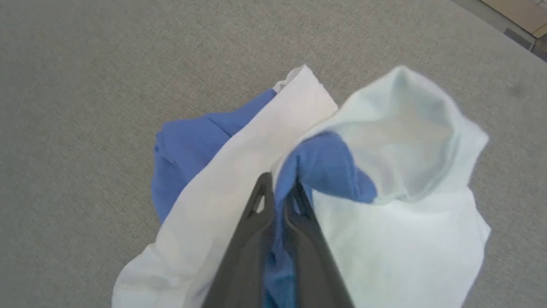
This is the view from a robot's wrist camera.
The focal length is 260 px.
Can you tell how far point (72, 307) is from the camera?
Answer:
Its depth is about 7.1 in.
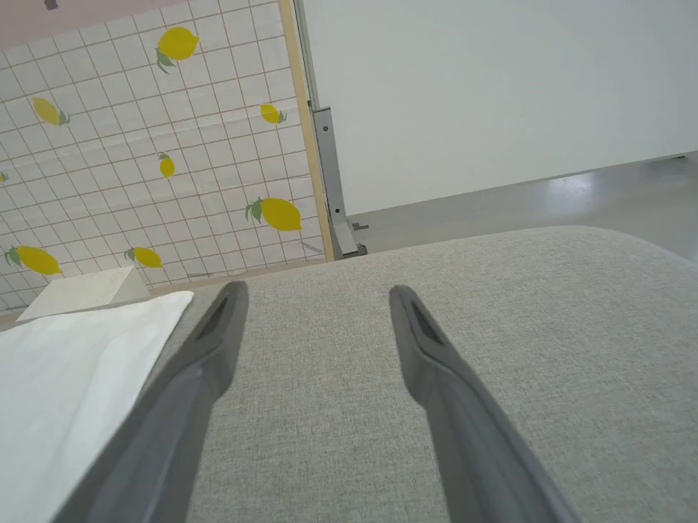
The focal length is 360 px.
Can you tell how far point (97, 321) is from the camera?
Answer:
Its depth is about 11.0 in.
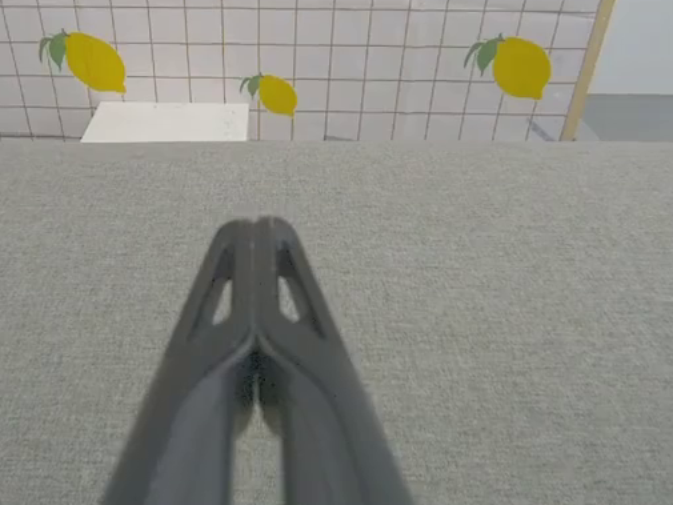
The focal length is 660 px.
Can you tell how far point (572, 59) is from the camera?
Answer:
Its depth is about 36.8 in.
